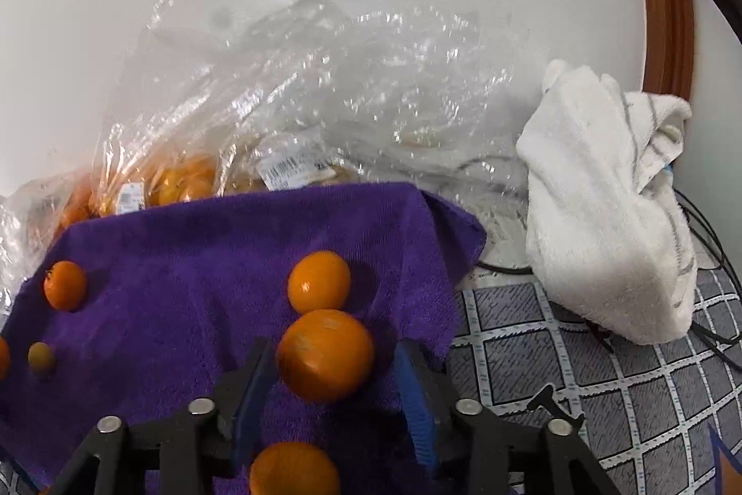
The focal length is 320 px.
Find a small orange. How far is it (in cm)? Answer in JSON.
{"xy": [321, 277], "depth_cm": 15.4}
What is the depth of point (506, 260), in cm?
17.8
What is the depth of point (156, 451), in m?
0.061
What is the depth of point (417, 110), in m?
0.245
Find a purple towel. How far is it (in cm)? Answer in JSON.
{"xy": [186, 282], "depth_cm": 20.2}
